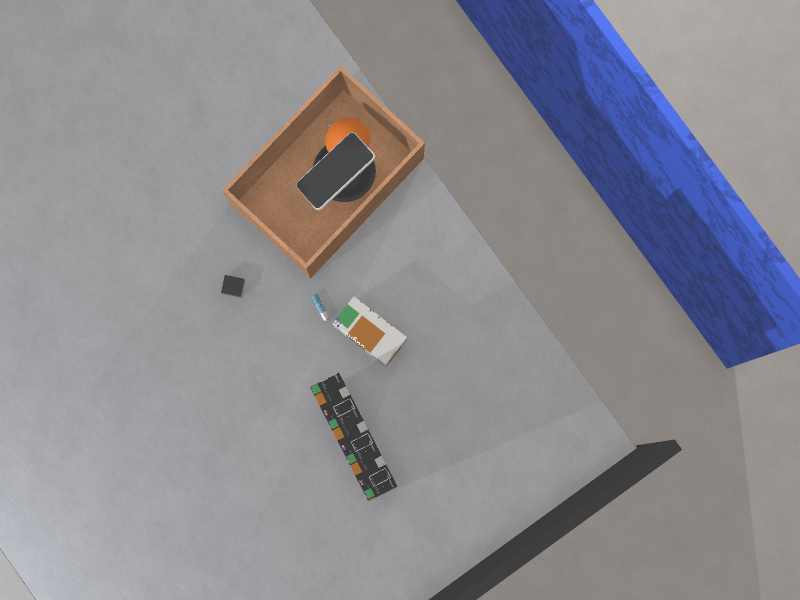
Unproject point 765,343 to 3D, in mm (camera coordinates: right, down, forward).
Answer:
(705, 84, 3849)

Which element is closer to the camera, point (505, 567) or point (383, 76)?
point (505, 567)

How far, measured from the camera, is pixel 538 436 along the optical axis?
3581mm

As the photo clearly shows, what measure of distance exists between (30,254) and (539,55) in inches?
43.75

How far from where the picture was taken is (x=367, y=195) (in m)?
3.618

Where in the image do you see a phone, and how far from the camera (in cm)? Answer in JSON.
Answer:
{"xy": [335, 171], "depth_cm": 349.5}

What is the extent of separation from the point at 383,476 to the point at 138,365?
1.907ft

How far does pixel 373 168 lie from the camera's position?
359.0 centimetres

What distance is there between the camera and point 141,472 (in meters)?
3.575

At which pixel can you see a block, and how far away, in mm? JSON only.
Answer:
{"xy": [233, 286], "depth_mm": 3576}

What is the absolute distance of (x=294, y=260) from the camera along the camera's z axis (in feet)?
11.529

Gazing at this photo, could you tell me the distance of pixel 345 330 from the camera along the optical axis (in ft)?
11.550

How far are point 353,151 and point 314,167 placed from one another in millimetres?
76

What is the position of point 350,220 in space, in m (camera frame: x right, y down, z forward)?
(-0.085, -0.137, 3.445)

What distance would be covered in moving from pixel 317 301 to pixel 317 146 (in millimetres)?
284

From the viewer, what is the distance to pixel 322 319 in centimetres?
359.1

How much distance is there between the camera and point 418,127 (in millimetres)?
4433

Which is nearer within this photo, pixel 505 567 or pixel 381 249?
pixel 505 567

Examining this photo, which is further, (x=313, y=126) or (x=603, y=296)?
(x=603, y=296)
